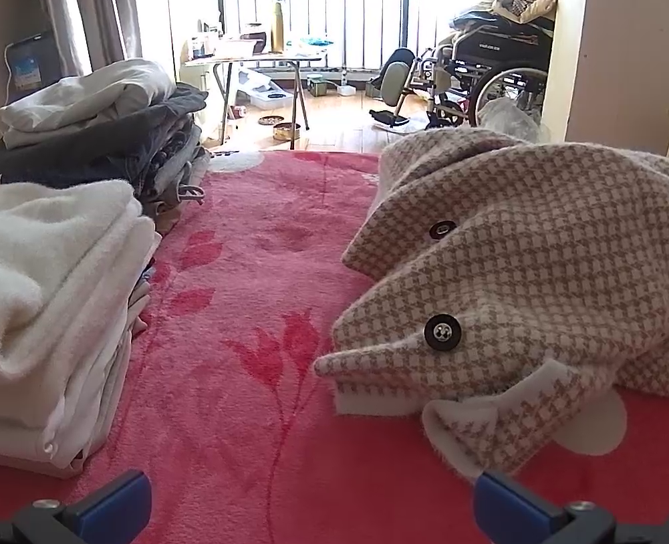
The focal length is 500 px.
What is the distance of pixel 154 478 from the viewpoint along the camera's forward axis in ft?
1.051

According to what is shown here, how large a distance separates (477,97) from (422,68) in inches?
17.97

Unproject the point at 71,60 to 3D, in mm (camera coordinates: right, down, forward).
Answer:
(-880, -773, 1441)

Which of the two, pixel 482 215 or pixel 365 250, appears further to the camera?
pixel 365 250

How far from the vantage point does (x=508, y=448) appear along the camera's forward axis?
320mm

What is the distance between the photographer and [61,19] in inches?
54.45

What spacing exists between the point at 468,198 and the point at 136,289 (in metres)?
0.332

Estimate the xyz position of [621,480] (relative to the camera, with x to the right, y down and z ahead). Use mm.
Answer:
(232, 155, 323)

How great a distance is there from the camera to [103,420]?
34.7 cm

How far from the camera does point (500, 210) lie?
41.3 centimetres

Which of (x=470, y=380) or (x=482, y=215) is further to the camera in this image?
(x=482, y=215)

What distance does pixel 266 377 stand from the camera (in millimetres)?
414

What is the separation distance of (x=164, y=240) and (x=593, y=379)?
51.4 cm

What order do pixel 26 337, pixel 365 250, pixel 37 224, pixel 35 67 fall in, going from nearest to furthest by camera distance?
pixel 26 337 < pixel 37 224 < pixel 365 250 < pixel 35 67

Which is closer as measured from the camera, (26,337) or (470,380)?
(26,337)

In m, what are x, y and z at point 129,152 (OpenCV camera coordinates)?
(-0.240, -0.151, 0.549)

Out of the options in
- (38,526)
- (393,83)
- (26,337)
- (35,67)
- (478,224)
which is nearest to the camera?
(38,526)

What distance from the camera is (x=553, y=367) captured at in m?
0.315

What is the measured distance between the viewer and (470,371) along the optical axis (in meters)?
0.341

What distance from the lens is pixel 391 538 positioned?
0.289m

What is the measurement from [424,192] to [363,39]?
299.2 cm

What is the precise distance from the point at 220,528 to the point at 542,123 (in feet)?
6.621

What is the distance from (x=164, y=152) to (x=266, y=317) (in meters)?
0.312
